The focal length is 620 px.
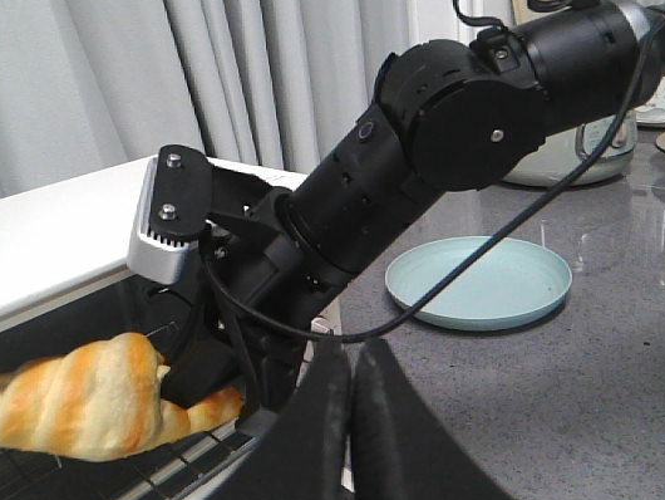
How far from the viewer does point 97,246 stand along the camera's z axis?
0.37 metres

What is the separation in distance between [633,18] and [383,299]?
1.512 feet

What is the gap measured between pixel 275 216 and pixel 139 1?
0.48 m

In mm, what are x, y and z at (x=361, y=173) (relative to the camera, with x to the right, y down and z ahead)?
(14, -35, 283)

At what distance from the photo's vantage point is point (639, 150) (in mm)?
1027

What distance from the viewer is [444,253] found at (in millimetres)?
733

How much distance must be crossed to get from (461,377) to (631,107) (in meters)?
0.32

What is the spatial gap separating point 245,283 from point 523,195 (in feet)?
2.28

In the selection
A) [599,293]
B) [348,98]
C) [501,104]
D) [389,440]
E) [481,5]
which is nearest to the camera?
[389,440]

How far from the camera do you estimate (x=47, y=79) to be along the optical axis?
0.60 meters

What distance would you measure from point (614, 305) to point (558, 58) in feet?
1.38

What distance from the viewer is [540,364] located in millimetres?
542

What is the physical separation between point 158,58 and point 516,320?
48.0cm

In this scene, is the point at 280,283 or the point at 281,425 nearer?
the point at 281,425

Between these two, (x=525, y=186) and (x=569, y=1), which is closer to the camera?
(x=569, y=1)

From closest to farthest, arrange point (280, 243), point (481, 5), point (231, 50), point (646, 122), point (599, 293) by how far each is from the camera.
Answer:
point (280, 243) < point (599, 293) < point (231, 50) < point (481, 5) < point (646, 122)

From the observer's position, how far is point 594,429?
1.526 feet

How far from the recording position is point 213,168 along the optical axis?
29.7cm

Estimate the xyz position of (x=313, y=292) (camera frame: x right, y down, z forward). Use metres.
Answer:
(-0.010, 0.021, 0.313)

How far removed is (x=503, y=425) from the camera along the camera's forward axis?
1.581 feet

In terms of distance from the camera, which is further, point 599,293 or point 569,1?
point 599,293

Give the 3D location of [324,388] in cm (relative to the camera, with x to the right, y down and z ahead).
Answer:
(-0.1, 2.0, 9.2)

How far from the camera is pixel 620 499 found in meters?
0.41
